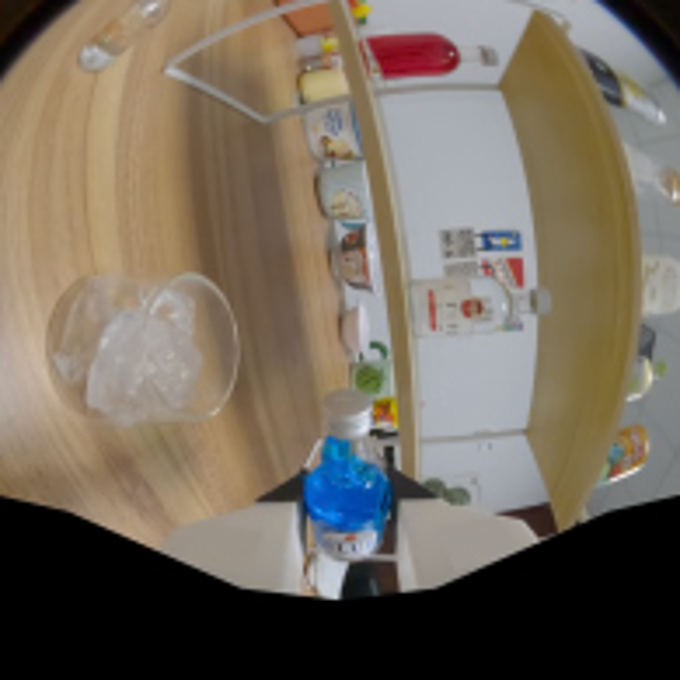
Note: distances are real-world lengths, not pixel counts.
the point at (374,510) → the point at (552,179) length:
307 millimetres
distance camera to the point at (183,176):
198 millimetres
d(the point at (556,402), the point at (458,245)):
1740 millimetres
